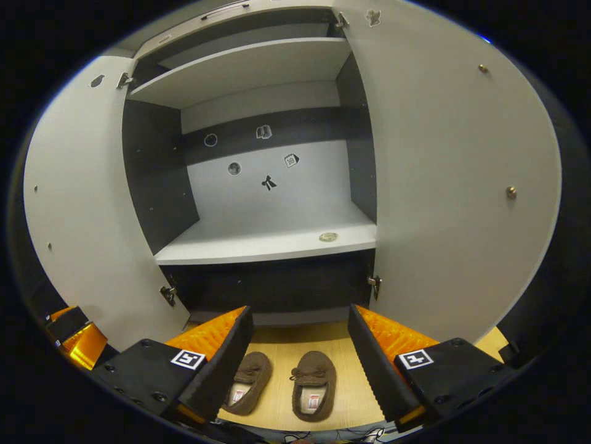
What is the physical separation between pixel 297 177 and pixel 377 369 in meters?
0.540

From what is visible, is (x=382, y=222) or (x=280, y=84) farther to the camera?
(x=280, y=84)

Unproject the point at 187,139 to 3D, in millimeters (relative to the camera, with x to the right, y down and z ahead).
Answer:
(-341, -294, 502)

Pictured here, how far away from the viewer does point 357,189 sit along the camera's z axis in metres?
0.486

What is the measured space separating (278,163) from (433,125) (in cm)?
44.9

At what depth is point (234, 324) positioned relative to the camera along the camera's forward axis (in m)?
0.107

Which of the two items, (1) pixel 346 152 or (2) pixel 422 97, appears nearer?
(2) pixel 422 97

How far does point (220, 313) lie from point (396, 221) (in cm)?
43.4

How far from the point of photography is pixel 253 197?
1.890ft

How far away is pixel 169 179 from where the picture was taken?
44.5 cm

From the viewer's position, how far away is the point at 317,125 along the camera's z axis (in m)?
0.495

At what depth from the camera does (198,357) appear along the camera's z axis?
0.061 metres

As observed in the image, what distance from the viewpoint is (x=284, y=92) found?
1.497 ft

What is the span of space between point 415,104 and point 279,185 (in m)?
0.450

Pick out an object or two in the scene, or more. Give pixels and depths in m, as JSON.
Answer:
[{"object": "open shoe cabinet", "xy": [270, 244], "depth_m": 0.361}]

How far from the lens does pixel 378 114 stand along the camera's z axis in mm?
241

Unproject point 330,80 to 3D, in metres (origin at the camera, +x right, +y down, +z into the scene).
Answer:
(0.099, -0.476, 0.434)

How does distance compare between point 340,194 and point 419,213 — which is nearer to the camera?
point 419,213
